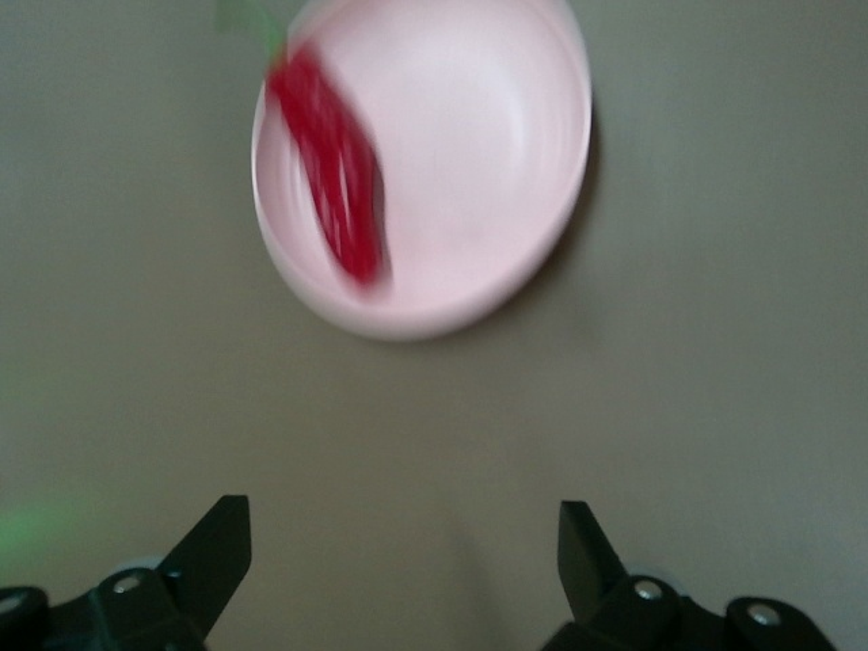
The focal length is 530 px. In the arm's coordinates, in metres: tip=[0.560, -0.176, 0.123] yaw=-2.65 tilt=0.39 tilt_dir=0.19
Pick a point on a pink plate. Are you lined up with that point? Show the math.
Pink plate: pixel (468, 91)
Spot straight below the gripper: (506, 451)
Error right in the image ~ -0.015 m
Error up in the image ~ 0.196 m
Image right, in the arm's axes = (cos(yaw), sin(yaw)) = (cos(-2.65), sin(-2.65)) = (-0.882, -0.472)
Image up, in the arm's axes = (-sin(yaw), cos(yaw)) = (0.472, -0.882)
Move = error right * image right + error up * image up = -0.015 * (-0.882, -0.472) + 0.196 * (0.472, -0.882) = (0.106, -0.166) m
Goal = tip + move = (0.560, -0.176) + (0.106, -0.166) = (0.666, -0.342) m
Distance to move = sqrt(0.106**2 + (-0.166)**2) = 0.197 m
Lined up (within 0.02 m)? 0.197 >= 0.02, so no
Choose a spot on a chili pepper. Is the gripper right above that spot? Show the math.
Chili pepper: pixel (339, 159)
Spot straight below the gripper: (506, 451)
Error right in the image ~ -0.089 m
Error up in the image ~ 0.164 m
Image right, in the arm's axes = (cos(yaw), sin(yaw)) = (cos(-2.65), sin(-2.65)) = (-0.882, -0.472)
Image up, in the arm's axes = (-sin(yaw), cos(yaw)) = (0.472, -0.882)
Move = error right * image right + error up * image up = -0.089 * (-0.882, -0.472) + 0.164 * (0.472, -0.882) = (0.156, -0.103) m
Goal = tip + move = (0.560, -0.176) + (0.156, -0.103) = (0.716, -0.279) m
Distance to move = sqrt(0.156**2 + (-0.103)**2) = 0.187 m
Lined up (within 0.02 m)? 0.187 >= 0.02, so no
